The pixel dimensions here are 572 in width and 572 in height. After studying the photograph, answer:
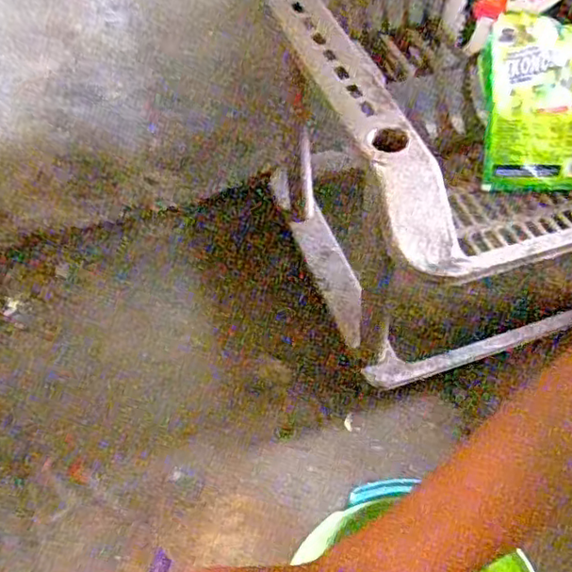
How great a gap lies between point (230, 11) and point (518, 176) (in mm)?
339

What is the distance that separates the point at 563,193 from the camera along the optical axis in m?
0.524

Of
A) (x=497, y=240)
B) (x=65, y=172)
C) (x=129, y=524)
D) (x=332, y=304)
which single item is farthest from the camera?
(x=65, y=172)

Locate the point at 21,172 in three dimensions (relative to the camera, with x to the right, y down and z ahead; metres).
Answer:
(-0.285, -0.117, 0.751)

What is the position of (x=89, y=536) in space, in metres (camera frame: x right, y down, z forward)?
(-0.188, 0.247, 0.607)

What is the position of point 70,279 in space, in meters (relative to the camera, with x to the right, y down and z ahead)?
(-0.251, 0.000, 0.788)

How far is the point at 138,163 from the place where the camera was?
0.780 meters

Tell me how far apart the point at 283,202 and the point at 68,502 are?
0.408 m

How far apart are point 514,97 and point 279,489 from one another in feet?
1.378

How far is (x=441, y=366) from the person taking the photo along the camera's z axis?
625 mm

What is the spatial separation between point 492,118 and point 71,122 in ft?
1.466

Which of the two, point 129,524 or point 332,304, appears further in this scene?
point 332,304

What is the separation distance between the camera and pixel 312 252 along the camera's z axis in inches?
28.83

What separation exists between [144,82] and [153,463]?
399mm

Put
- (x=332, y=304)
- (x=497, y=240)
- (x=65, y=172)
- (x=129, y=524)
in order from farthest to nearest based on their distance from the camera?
(x=65, y=172)
(x=332, y=304)
(x=129, y=524)
(x=497, y=240)

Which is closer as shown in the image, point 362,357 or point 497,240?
point 497,240

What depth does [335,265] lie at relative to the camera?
722 mm

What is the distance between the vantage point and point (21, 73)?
0.676m

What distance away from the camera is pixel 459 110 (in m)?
0.545

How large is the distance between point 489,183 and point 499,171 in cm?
1.2

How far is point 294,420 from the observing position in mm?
656

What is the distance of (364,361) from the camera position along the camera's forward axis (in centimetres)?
65.3
